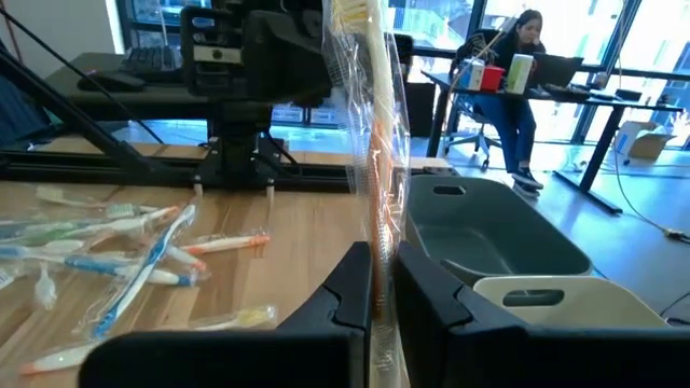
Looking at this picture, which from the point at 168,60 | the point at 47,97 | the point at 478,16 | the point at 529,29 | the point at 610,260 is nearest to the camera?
the point at 47,97

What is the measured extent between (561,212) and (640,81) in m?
2.281

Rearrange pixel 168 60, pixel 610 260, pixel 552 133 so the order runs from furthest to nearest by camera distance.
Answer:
pixel 552 133 → pixel 610 260 → pixel 168 60

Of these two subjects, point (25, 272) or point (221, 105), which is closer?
point (25, 272)

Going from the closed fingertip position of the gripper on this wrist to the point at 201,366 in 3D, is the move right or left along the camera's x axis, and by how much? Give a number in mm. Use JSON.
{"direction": "left", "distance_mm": 26}

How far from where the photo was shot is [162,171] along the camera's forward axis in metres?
0.526

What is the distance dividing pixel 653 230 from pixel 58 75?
321.7 cm

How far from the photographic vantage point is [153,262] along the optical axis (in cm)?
34.9

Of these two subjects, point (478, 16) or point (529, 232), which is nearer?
point (529, 232)

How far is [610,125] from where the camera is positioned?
2609mm

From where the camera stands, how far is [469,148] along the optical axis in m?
3.504

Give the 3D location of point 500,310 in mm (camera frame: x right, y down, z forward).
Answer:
(27, 21, 63)

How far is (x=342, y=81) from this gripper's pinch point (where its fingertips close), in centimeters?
5.6

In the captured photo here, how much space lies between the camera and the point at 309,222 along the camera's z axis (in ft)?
1.580

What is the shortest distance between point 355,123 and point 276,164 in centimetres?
47.6

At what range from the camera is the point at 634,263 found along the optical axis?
1997mm

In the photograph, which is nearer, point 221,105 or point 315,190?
point 221,105

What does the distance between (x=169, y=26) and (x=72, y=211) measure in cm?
328.8

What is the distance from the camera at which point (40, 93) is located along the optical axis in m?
0.453

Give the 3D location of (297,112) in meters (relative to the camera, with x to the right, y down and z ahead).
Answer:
(-0.597, -0.882, 3.779)

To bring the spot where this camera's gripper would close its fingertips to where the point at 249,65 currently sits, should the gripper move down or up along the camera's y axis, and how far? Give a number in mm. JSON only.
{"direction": "up", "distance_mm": 103}

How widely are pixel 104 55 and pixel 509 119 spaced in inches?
104.29

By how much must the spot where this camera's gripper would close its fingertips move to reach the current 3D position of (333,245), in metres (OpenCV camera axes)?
(-0.034, 0.046, 0.331)

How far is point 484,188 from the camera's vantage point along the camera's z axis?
1.544ft

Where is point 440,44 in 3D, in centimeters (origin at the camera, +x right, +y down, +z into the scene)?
(82.8, -140.1, 325.7)

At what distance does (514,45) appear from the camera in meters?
2.445

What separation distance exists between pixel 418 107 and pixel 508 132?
82.2 centimetres
